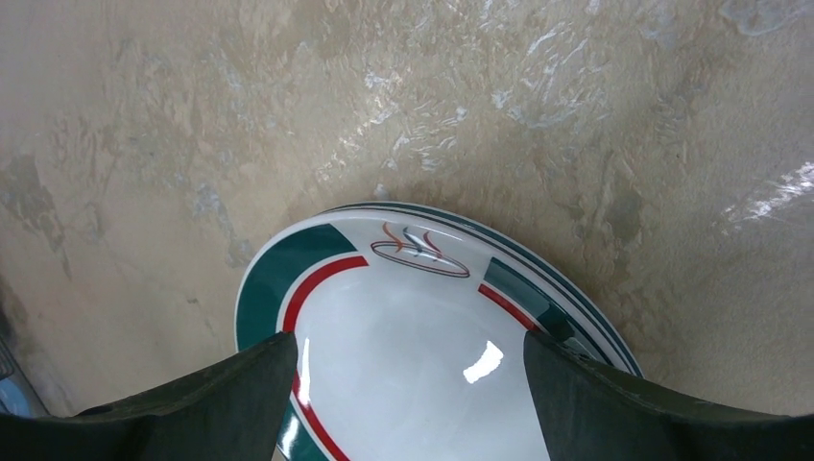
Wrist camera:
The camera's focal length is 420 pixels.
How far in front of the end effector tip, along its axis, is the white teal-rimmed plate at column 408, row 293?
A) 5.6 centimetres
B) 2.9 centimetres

B

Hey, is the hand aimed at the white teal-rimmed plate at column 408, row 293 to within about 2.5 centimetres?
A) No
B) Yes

B

